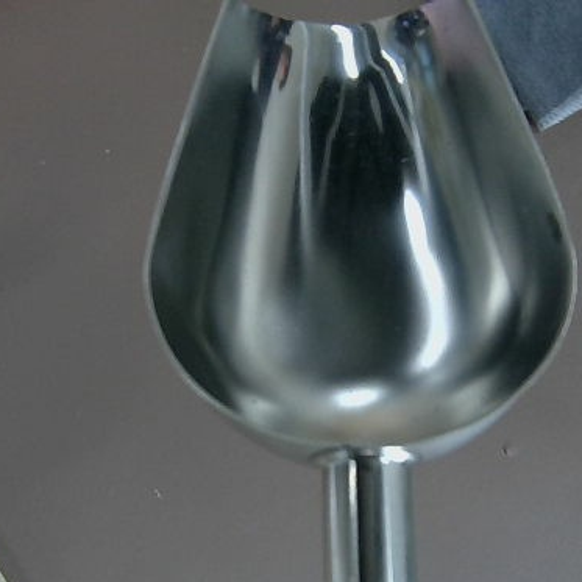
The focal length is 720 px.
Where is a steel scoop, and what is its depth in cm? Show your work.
Pixel: (361, 258)
Edges: (186, 374), (534, 374)
Apparent span = 534 - 186 = 348 px
Real span ≈ 7.3 cm
Depth = focal length * real span / apparent span = 720 * 7.3 / 348 = 15.1 cm
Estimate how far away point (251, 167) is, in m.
0.151
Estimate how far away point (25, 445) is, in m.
0.387
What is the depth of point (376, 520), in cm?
10.7
